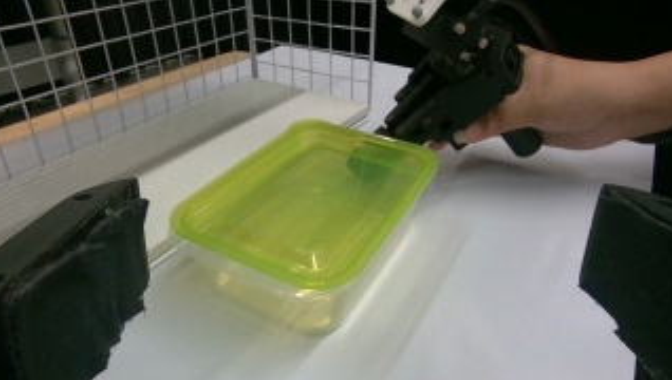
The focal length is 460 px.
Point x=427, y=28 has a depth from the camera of 28.8 centimeters.
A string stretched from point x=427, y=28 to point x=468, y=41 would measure 2.7 centimeters.
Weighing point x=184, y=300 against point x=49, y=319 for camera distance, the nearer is point x=49, y=319.
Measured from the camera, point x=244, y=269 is 23.0 centimeters away.
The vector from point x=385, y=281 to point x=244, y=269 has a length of 9.1 centimeters.
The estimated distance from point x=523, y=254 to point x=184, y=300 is 21.2 centimeters.
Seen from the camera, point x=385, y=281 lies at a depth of 27.7 centimeters.
